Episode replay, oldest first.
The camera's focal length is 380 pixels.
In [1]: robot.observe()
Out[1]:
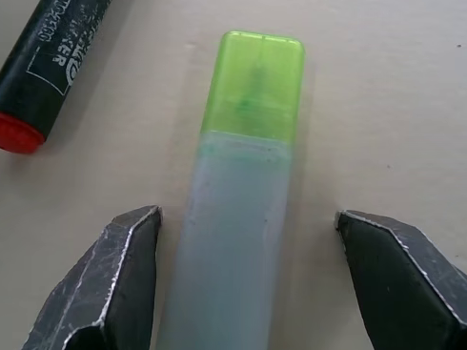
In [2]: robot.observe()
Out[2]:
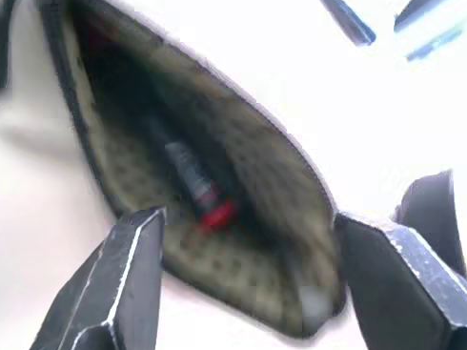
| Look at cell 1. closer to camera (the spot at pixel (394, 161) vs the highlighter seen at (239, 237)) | highlighter seen at (239, 237) |
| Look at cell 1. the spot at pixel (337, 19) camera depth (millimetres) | 128 |
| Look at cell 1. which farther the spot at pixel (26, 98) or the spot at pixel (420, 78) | spot at pixel (420, 78) |
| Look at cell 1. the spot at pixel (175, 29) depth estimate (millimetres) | 123 |
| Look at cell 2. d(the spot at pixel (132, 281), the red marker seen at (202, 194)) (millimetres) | 146 |
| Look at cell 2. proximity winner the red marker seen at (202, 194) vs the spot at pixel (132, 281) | spot at pixel (132, 281) |
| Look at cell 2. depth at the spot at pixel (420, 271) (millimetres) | 66 |
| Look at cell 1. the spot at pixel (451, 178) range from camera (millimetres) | 111 |
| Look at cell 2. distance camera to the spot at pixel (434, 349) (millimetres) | 61 |
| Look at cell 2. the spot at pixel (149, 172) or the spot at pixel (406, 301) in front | spot at pixel (406, 301) |
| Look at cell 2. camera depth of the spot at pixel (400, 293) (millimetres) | 69 |
